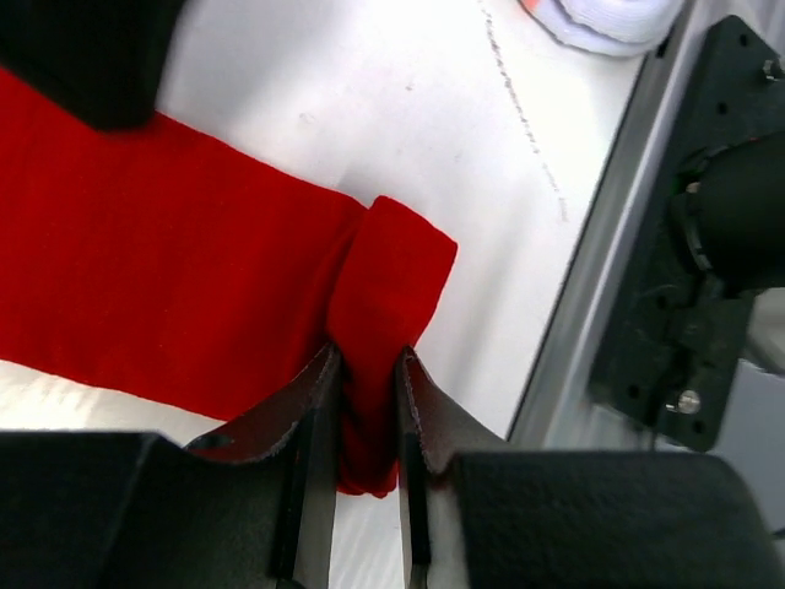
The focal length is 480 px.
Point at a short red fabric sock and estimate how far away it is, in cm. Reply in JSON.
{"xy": [176, 270], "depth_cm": 13.9}
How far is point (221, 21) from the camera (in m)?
0.15
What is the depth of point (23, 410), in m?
0.13
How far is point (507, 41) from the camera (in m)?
0.19
